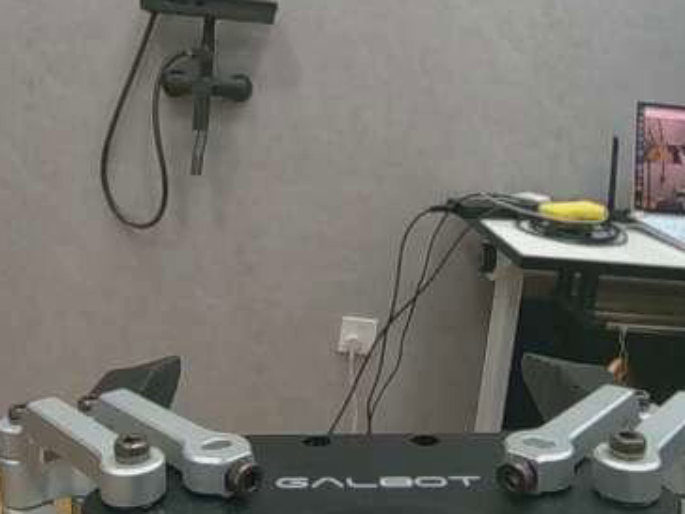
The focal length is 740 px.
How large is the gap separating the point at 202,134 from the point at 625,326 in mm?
889

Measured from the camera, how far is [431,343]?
1784mm

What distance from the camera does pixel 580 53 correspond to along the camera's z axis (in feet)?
5.43

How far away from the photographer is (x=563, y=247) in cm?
128.5

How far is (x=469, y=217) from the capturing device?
1.46 meters

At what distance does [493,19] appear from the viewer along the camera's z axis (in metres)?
1.62

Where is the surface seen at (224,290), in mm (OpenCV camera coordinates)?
(-273, 77, 1724)

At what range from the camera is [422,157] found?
168.5 cm

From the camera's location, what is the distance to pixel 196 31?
156.3cm

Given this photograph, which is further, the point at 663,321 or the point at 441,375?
the point at 441,375

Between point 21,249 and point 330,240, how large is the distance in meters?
0.70

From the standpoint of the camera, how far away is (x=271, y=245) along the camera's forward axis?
5.598ft

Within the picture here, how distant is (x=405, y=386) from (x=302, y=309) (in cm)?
31.2

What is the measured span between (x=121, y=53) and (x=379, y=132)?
59.2cm

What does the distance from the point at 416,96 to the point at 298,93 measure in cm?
26.5

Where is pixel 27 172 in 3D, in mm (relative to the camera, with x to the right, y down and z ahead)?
(-701, -188, 1614)

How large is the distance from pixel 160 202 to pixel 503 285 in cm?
76.6

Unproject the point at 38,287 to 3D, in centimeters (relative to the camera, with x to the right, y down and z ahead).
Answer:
(-69.6, 6.8, 168.2)

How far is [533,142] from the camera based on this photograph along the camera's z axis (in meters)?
1.70
